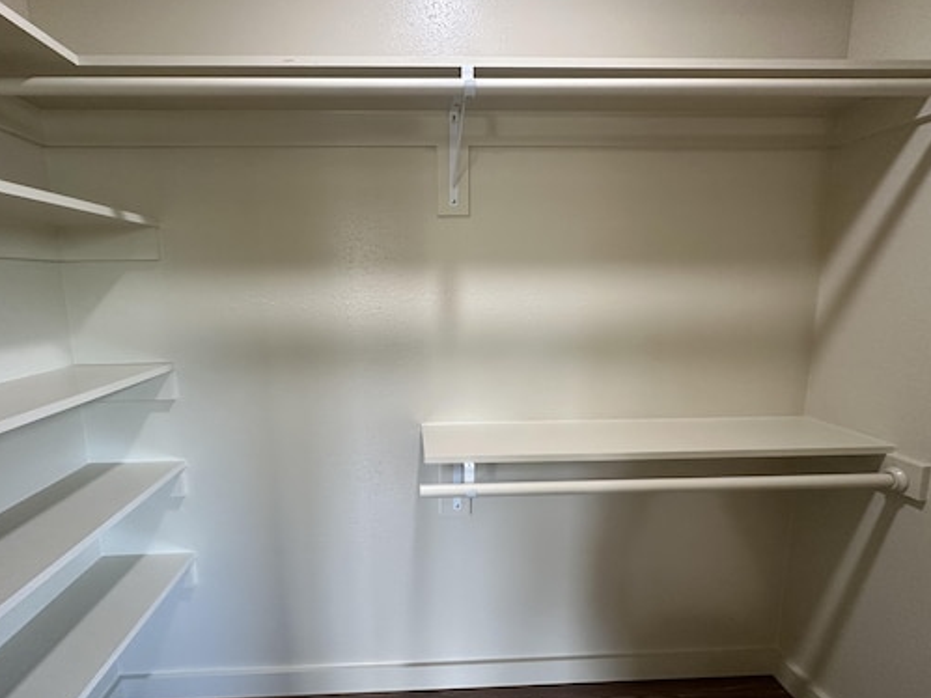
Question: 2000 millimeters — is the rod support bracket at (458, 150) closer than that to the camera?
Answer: yep

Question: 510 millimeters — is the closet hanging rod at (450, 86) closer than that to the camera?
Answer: nope

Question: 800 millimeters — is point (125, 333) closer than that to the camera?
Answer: nope

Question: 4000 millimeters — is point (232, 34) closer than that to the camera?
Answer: yep

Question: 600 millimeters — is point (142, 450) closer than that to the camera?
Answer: nope

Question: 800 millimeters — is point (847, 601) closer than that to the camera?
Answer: nope

